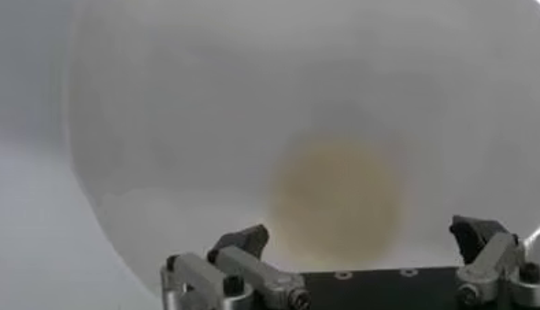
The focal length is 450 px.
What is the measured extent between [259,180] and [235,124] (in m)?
0.038

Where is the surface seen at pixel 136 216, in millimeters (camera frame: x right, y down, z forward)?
(-77, 35, 282)

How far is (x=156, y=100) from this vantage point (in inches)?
11.06

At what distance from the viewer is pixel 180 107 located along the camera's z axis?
282mm

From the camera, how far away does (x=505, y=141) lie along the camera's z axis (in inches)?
11.19

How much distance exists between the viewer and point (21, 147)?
287mm

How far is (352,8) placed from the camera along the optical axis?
28.1 cm

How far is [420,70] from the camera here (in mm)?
282

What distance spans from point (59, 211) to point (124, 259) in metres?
0.047

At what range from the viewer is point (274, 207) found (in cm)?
28.2

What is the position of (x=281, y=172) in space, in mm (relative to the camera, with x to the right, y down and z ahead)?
(8, 10, 282)

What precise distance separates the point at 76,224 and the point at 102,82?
84 millimetres

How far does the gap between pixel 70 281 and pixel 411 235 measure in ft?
0.678

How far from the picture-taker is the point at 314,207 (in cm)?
28.1

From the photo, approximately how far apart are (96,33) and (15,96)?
60 mm

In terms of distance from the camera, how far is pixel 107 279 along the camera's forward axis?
0.942ft

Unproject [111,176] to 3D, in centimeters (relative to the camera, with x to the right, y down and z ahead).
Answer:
(-9.1, 1.2, 28.3)

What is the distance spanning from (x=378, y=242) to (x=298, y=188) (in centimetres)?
6.1
